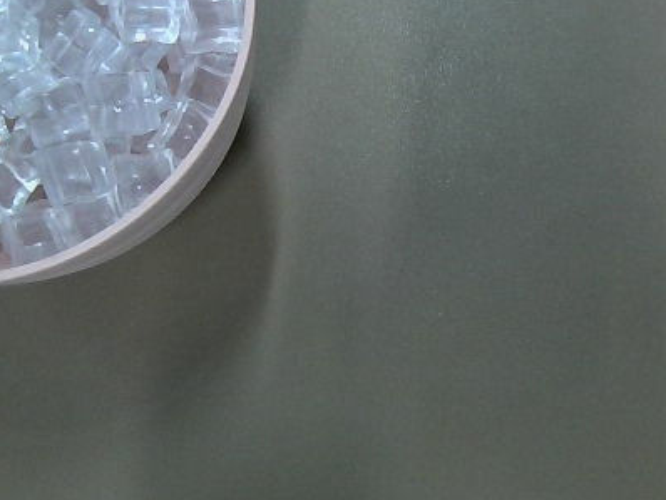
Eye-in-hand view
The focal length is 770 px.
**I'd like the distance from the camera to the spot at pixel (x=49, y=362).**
Around 356 millimetres

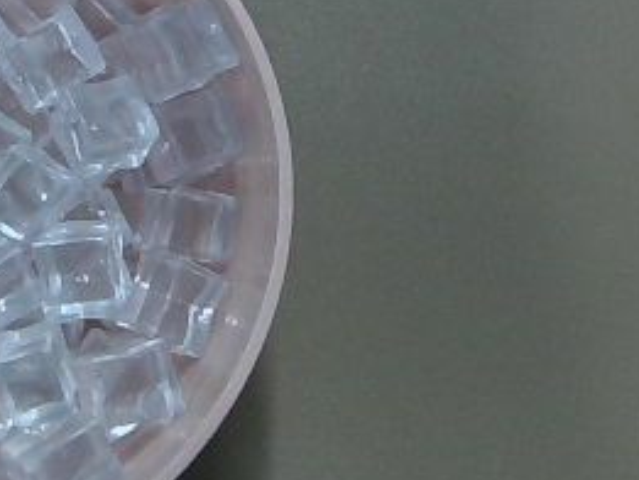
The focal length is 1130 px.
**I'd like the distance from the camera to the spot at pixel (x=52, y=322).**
Around 320 millimetres

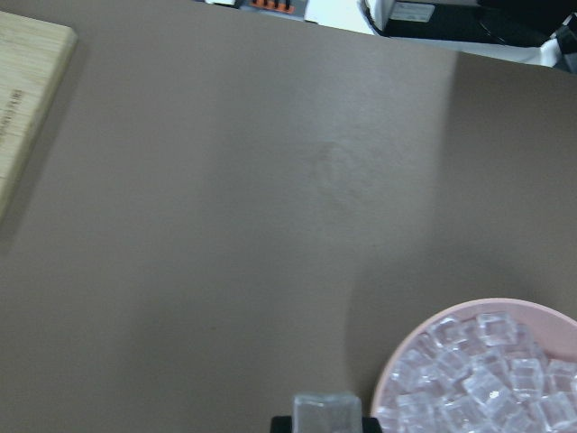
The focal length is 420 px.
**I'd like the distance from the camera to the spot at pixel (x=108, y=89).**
Around 443 millimetres

